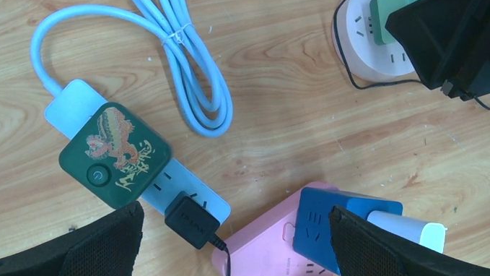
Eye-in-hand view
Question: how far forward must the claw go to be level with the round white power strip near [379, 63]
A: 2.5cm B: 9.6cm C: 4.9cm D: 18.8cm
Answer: D

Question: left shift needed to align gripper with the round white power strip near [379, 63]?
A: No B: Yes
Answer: A

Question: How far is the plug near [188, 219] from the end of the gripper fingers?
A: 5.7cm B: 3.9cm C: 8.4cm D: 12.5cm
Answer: C

